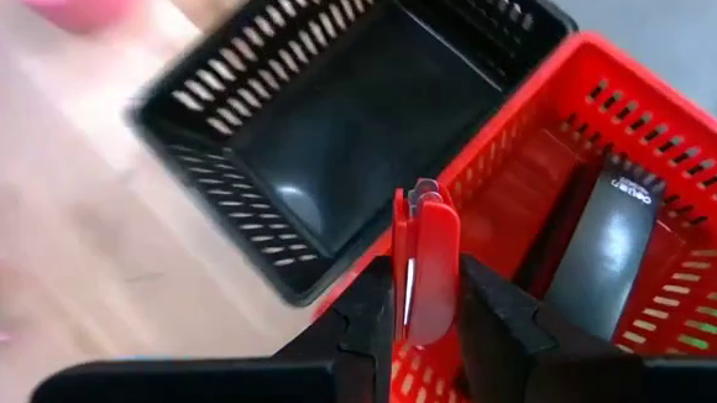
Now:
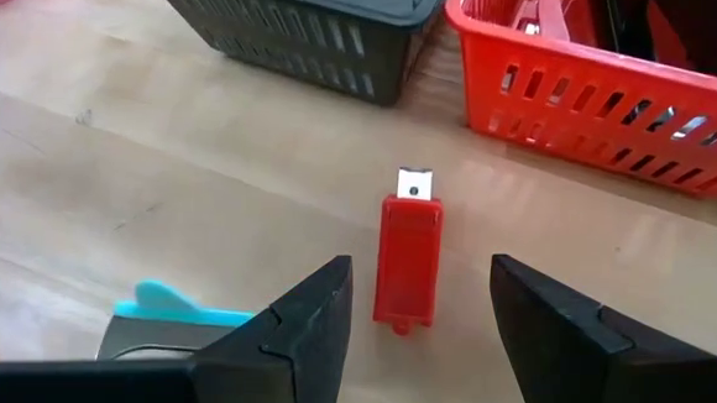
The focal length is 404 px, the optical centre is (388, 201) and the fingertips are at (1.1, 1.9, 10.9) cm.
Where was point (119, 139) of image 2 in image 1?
[144, 206]
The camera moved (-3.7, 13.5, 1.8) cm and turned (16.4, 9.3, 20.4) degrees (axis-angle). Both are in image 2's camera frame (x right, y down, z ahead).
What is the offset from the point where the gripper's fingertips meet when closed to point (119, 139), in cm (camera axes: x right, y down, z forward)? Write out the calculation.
Match in image 1: (144, 206)
Lens distortion: small
Corrected for the turn = (144, 206) rotated by (-16.4, -9.3, -20.4) degrees = (63, 451)
Parallax in y = 451 − 139 = 312 px
Pixels from centre = 451 − 201 = 250 px
Depth = (focal length × move down − pixels from centre × move ahead) / parallax = (404 × 13.5 − 250 × 1.8) / 312 = (5454 − 450) / 312 = 5004 / 312 = 16.0 cm
Right of the camera ≈ -10.8 cm
Down from the camera ≈ -2.5 cm
Offset = (right, down, depth) − fingertips = (-10.8, -2.5, 16.0) − (1.1, 1.9, 10.9) = (-11.9, -4.4, 5.1) cm
Between the fingers? no
